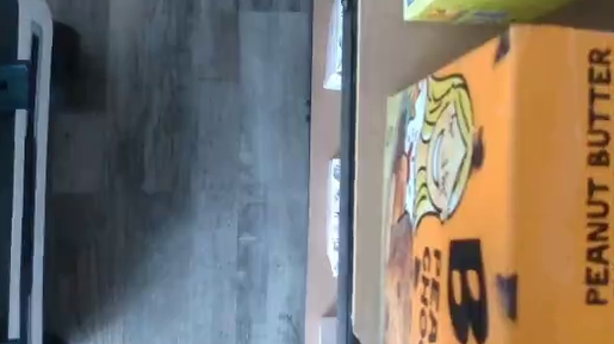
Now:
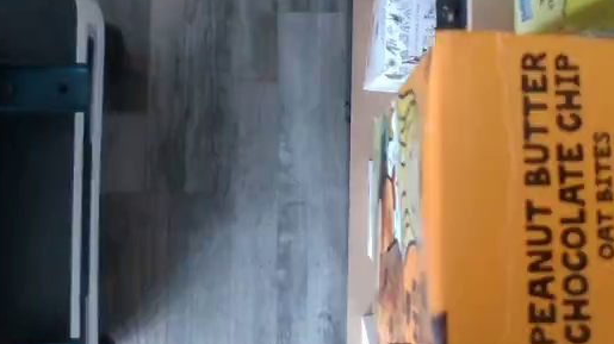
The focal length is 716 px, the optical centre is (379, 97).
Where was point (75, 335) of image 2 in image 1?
[14, 335]
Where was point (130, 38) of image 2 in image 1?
[89, 37]
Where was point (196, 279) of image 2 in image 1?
[154, 280]
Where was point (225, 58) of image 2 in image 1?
[186, 58]
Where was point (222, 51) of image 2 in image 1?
[182, 51]
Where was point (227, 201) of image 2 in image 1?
[186, 202]
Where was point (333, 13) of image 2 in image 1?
[295, 12]
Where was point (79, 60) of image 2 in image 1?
[21, 57]
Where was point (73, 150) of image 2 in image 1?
[13, 147]
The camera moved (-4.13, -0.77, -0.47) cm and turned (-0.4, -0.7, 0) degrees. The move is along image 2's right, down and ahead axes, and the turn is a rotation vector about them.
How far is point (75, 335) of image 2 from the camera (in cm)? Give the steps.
Match in image 1: (14, 335)
Lens distortion: small
Corrected for the turn = (14, 335) rotated by (0.4, 0.7, 0) degrees = (26, 328)
Parallax in x = 26 − 75 = -49 px
Pixels from centre = 26 − 379 = -353 px
Depth = (focal length × move right − pixels from centre × move ahead) ÷ parallax = (716 × (-4.13) − (-353) × (-0.47)) ÷ (-49) = (-2957.08 − 165.91) ÷ (-49) = -3122.99 ÷ (-49) = 63.7 cm
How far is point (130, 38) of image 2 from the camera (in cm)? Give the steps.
Match in image 1: (89, 37)
Lens distortion: small
Corrected for the turn = (89, 37) rotated by (0.4, 0.7, 0) degrees = (99, 32)
Parallax in x = 99 − 130 = -31 px
Pixels from centre = 99 − 379 = -280 px
Depth = (focal length × move right − pixels from centre × move ahead) ÷ parallax = (716 × (-4.13) − (-280) × (-0.47)) ÷ (-31) = (-2957.08 − 131.6) ÷ (-31) = -3088.68 ÷ (-31) = 99.6 cm
